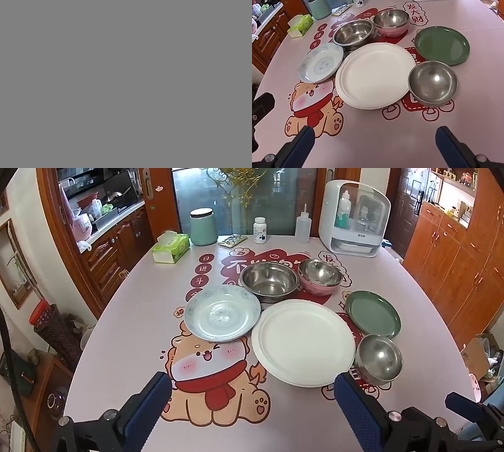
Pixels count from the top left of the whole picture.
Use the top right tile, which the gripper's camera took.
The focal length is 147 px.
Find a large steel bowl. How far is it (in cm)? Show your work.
Pixel: (353, 35)
Opposite edges: (335, 44), (374, 24)
Span in the image = √((374 - 335)² + (44 - 24)²) = 44 px
True span ≈ 15.1 cm
Depth = focal length × true span / span in the image = 147 × 15.1 / 44 = 50.4 cm
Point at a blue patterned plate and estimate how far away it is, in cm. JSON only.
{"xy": [322, 62], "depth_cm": 49.5}
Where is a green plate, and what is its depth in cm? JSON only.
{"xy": [442, 45], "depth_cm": 40.8}
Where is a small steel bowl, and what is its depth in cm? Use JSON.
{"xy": [433, 82], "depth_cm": 31.6}
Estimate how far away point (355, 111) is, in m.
0.363
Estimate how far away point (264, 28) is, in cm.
122.6
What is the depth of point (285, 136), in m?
0.365
